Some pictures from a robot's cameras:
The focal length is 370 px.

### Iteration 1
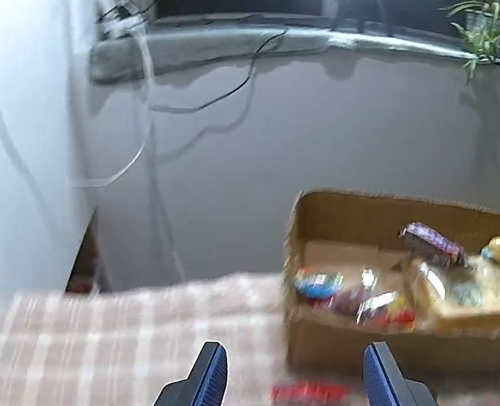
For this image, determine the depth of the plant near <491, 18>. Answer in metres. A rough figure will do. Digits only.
0.58
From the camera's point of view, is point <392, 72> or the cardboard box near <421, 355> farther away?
point <392, 72>
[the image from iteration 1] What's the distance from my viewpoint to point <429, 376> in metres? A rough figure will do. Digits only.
0.24
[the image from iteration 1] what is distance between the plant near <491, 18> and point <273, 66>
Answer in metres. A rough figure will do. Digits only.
0.48

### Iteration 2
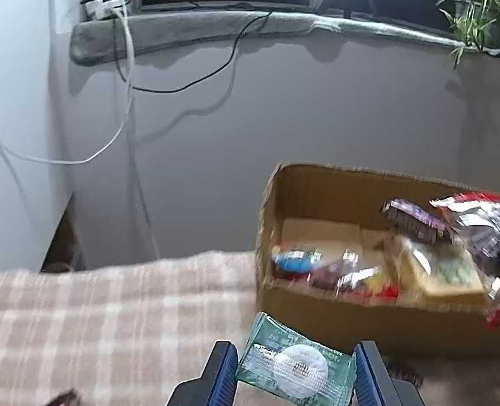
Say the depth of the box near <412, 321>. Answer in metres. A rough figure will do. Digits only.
0.20
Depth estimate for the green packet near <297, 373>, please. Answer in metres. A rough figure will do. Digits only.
0.11
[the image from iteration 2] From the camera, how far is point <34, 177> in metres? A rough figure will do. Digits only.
0.51
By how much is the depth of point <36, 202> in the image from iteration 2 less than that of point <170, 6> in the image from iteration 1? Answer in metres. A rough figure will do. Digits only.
0.72
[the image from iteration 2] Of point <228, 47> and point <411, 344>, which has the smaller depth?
point <411, 344>
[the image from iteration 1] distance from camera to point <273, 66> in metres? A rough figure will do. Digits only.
0.64
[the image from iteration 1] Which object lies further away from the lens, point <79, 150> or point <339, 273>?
point <79, 150>
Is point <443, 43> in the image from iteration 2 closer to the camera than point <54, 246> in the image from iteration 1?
no
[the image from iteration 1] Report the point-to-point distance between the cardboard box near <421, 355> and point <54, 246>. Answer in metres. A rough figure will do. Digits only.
0.51
